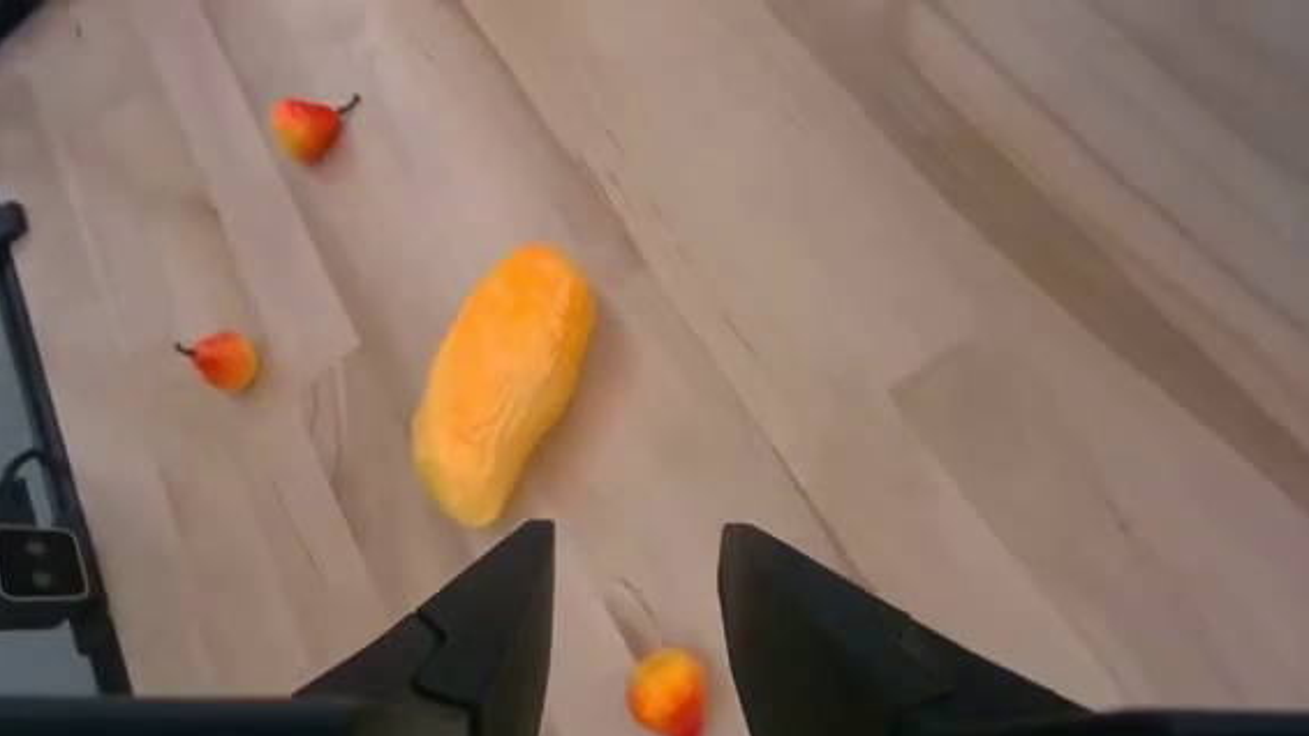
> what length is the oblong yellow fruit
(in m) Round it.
0.11 m.
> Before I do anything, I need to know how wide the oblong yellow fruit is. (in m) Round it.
0.06 m.
